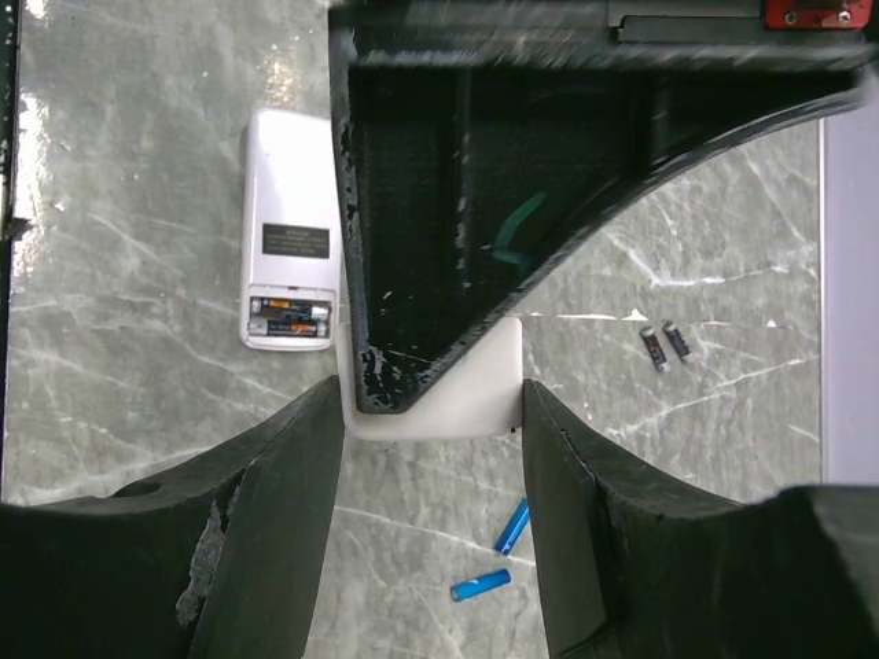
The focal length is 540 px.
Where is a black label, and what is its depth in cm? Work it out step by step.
Position in the image: (282, 239)
Endpoints: (263, 238), (329, 244)
Size in pixels = √((329 - 263)² + (244 - 238)²) = 66 px
Actual size ≈ 3.6 cm
Depth = focal length · actual size / size in pixels = 540 · 3.6 / 66 = 29.5 cm
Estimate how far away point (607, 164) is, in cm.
10.8
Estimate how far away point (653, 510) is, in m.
0.06
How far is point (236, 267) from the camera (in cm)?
30.2
